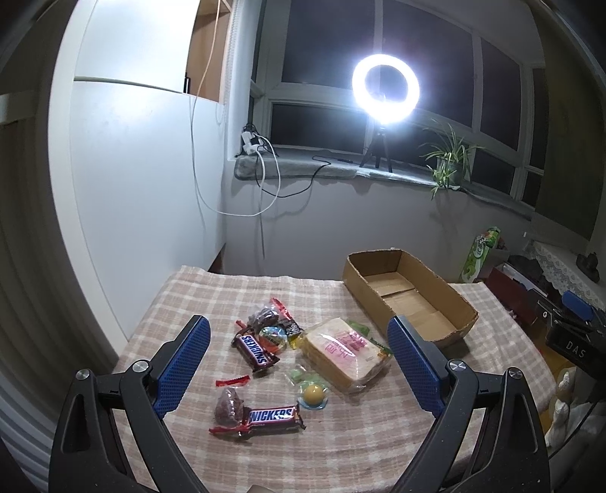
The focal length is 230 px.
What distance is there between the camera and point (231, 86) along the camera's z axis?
2.003 ft

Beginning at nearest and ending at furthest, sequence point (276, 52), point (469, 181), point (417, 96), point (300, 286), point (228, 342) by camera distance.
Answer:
point (228, 342), point (300, 286), point (417, 96), point (276, 52), point (469, 181)

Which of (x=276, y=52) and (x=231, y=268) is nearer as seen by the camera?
(x=231, y=268)

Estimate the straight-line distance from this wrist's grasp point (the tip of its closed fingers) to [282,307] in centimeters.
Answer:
25.6

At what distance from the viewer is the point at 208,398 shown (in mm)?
231

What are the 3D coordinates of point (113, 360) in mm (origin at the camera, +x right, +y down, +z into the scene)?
(-279, 163, 238)

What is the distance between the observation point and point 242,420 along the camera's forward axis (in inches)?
7.87

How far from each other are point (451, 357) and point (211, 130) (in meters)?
0.782

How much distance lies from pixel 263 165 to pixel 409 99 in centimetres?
60.0

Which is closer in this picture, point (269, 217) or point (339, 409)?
point (339, 409)

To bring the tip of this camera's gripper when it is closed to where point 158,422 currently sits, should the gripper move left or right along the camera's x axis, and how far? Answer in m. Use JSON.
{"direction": "left", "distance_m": 0.039}

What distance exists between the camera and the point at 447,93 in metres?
1.139

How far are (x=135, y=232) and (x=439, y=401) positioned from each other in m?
0.417

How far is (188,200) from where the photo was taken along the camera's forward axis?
1.660ft

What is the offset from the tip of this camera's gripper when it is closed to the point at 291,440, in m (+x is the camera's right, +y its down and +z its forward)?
(-0.008, 0.173, 0.066)

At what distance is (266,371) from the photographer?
28.3 cm

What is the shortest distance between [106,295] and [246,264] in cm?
67.4

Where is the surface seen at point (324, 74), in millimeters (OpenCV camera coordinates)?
(162, -1120, 1156)

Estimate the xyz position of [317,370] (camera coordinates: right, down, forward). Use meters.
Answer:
(0.026, 0.162, 0.291)

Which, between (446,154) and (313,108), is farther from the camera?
(313,108)

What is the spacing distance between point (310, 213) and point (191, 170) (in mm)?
442

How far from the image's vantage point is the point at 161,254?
408 millimetres

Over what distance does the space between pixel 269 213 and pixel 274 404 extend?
0.669 metres

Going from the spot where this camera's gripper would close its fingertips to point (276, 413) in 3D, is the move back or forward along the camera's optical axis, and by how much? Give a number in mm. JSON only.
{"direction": "forward", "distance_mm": 81}

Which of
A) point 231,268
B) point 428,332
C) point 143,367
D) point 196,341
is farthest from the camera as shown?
point 231,268

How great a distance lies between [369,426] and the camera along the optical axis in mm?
213

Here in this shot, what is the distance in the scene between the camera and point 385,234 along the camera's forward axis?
84.8 cm
